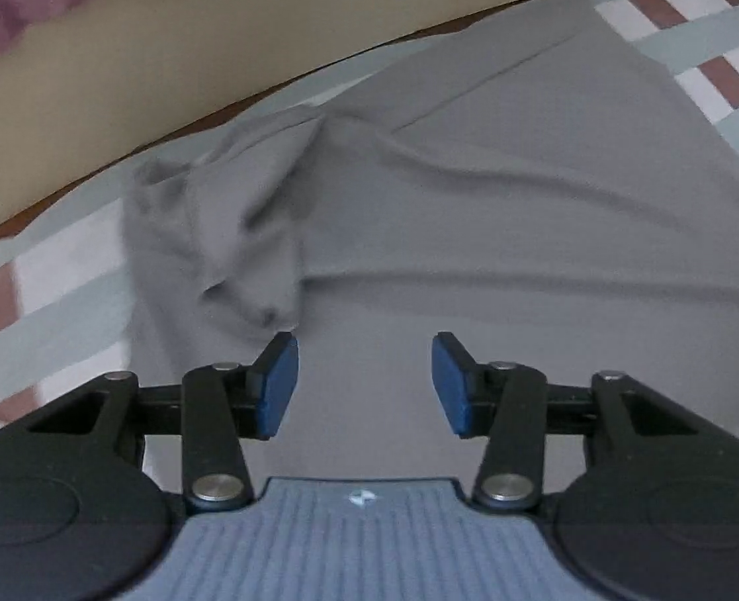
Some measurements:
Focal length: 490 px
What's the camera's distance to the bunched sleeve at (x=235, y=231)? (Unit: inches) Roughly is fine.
About 14 in.
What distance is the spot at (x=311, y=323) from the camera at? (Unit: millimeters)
About 368 mm.
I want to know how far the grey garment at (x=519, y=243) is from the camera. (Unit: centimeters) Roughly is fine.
About 38 cm.
